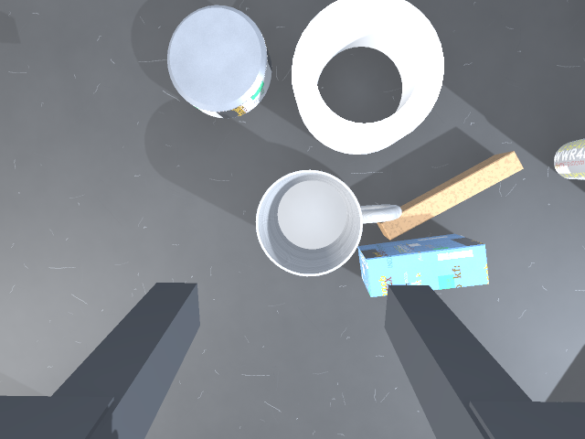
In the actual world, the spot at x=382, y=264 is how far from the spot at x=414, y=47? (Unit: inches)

Roughly 6.4 in.

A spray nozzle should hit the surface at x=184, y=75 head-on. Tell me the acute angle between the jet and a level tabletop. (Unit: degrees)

Roughly 90 deg.

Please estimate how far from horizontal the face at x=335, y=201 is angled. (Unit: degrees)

Roughly 1 deg.

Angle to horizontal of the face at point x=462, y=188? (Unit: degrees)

Roughly 0 deg.

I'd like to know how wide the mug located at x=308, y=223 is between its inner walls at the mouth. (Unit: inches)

Roughly 2.8 in.

